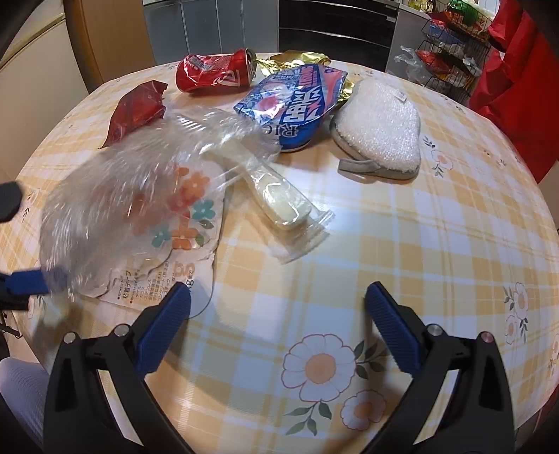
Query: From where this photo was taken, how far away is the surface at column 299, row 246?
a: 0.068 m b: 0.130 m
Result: b: 0.130 m
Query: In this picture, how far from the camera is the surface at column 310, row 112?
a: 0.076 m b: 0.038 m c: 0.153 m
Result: c: 0.153 m
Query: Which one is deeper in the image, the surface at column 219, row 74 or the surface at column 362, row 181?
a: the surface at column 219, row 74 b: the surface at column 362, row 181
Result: a: the surface at column 219, row 74
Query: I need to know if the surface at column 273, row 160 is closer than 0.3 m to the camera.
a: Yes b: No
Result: a: Yes
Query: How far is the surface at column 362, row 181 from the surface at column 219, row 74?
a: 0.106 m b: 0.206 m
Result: b: 0.206 m
